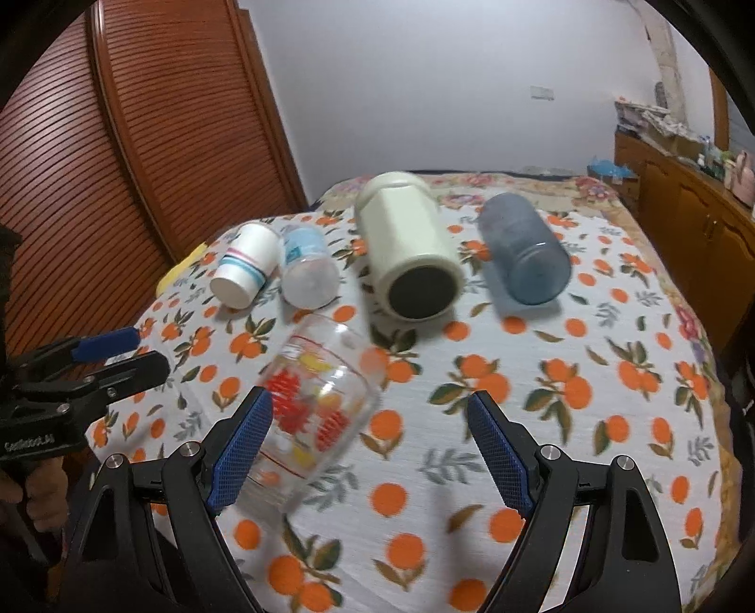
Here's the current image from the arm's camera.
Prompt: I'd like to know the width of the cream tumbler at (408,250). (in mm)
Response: 66 millimetres

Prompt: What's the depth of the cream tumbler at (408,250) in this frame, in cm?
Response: 19.5 centimetres

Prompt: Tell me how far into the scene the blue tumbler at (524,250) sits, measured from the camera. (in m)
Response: 0.196 metres

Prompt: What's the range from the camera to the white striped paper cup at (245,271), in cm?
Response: 27.7 centimetres

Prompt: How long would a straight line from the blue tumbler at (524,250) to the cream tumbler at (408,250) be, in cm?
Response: 9.1 centimetres

